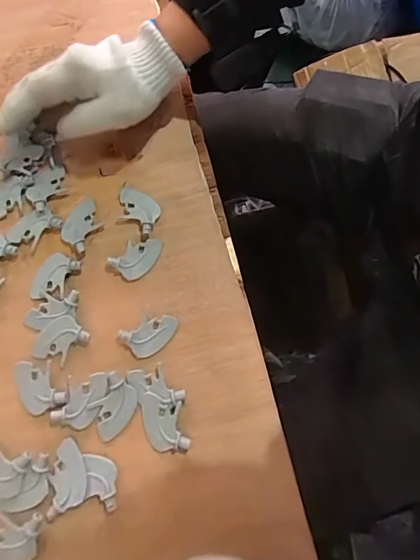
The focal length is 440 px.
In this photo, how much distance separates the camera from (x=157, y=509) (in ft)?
1.237

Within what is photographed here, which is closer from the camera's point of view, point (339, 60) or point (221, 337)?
point (221, 337)

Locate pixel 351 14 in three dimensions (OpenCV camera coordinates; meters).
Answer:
(0.332, -0.625, 0.911)

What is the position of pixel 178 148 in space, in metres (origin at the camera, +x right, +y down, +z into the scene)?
(-0.032, -0.136, 0.409)

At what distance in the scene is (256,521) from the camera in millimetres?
379

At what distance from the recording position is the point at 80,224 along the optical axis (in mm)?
389

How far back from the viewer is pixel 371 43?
0.634 metres

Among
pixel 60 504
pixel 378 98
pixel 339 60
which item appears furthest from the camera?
pixel 339 60

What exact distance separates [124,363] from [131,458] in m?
0.068

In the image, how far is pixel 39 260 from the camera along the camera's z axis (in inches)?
15.21

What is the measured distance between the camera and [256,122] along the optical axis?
50.2 cm

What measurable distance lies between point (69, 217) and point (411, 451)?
389 millimetres

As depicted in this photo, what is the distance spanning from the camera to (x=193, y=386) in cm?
39.3

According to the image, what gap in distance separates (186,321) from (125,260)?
0.075 m

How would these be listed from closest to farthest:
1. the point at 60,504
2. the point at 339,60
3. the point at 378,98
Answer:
the point at 60,504
the point at 378,98
the point at 339,60

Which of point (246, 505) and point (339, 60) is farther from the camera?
point (339, 60)

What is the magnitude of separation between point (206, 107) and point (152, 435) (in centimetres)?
36.3

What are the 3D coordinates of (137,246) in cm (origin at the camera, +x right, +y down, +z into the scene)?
(-6.7, -3.7, 39.3)

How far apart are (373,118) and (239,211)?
0.254m

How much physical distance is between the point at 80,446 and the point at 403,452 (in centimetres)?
29.9

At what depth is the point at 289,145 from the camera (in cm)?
49.5

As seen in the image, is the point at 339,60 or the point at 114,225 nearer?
the point at 114,225

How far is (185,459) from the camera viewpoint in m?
0.386
